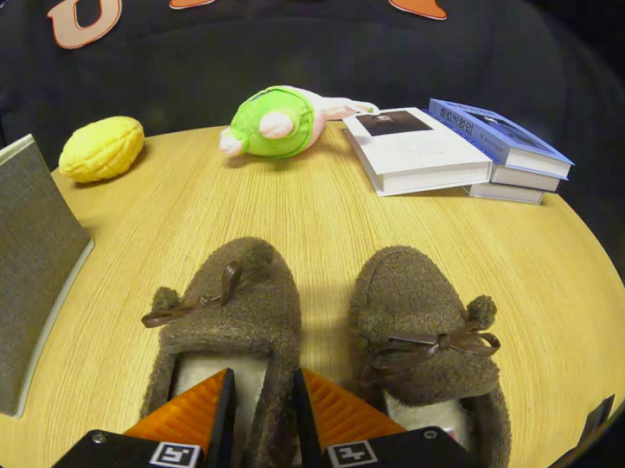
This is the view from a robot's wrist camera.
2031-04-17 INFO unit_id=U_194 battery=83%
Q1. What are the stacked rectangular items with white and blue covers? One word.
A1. Books

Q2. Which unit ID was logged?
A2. The logged unit ID is U_194.

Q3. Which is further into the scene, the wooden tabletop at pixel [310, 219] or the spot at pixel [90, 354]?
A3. the wooden tabletop at pixel [310, 219]

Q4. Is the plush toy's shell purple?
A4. No, it's bright green.

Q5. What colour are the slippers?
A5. The slippers are brown.

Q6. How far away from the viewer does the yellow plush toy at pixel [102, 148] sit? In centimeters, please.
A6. ~35.3 cm

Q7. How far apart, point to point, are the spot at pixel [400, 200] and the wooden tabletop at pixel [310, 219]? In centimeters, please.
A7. ~12.5 cm

